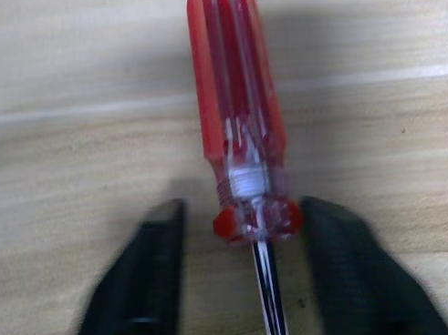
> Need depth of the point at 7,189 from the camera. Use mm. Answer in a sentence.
Measured from the camera, the point at 7,189 is 114 millimeters away.
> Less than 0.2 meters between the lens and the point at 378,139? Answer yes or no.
yes
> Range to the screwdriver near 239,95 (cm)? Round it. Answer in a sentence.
The distance from the camera to the screwdriver near 239,95 is 10 centimeters.
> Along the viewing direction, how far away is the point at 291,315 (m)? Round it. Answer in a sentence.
From the viewpoint of this photo, the point at 291,315 is 0.10 meters away.
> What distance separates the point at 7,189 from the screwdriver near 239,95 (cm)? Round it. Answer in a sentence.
The point at 7,189 and the screwdriver near 239,95 sit about 8 centimeters from each other.
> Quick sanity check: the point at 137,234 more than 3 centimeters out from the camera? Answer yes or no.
yes
